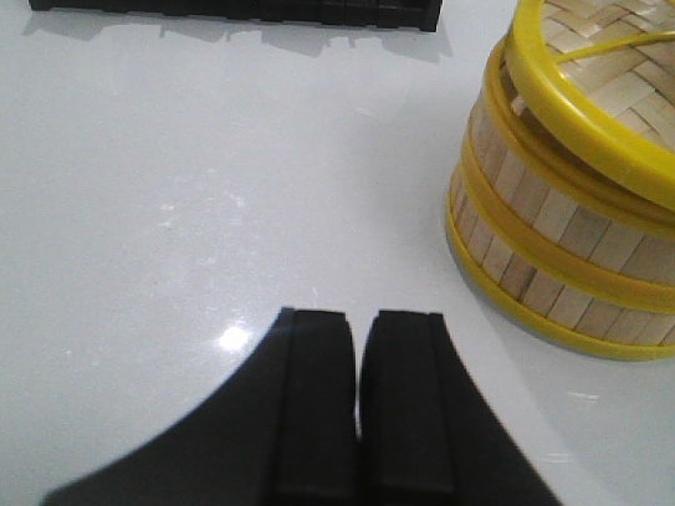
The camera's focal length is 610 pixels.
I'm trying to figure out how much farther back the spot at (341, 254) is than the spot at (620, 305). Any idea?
About 3.0 inches

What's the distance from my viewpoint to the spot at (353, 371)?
About 3.8 inches

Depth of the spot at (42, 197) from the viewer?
About 17.3 inches

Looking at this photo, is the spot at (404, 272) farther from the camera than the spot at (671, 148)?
Yes

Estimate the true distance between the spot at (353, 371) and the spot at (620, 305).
About 12.0 inches

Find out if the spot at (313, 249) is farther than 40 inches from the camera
No

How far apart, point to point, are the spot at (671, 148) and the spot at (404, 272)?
About 7.3 inches

